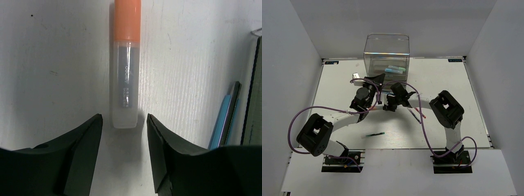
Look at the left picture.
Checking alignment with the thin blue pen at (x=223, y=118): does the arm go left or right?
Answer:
right
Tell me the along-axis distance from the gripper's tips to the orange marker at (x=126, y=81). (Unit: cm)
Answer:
2.3 cm
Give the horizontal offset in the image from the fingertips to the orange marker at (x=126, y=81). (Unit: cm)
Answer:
0.2 cm to the right
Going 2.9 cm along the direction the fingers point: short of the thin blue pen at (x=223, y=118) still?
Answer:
no
